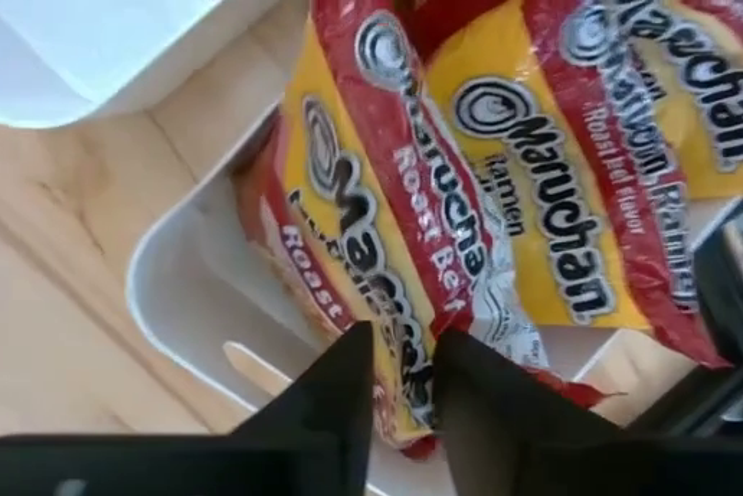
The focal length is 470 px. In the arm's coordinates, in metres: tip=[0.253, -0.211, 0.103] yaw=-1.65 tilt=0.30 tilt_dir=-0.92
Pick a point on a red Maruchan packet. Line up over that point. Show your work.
Red Maruchan packet: at (375, 224)
Where the gripper would land: (404, 342)
Gap right in the image ≈ -0.008 m
Gap up in the image ≈ 0.027 m
Image right, in the arm's axes = (cos(yaw), sin(yaw)) = (cos(-1.65), sin(-1.65)) = (-0.079, -0.997)
Image up, in the arm's axes = (-sin(yaw), cos(yaw)) = (0.997, -0.079)
Move = gap right × image right + gap up × image up = -0.008 × (-0.079, -0.997) + 0.027 × (0.997, -0.079) = (0.028, 0.006) m
Target = tip + move = (0.253, -0.211) + (0.028, 0.006) = (0.281, -0.205) m
Distance to move = √(0.028² + 0.006²) = 0.029 m
Lined up before the move (within 0.02 m)? 0.029 ≥ 0.02, so no
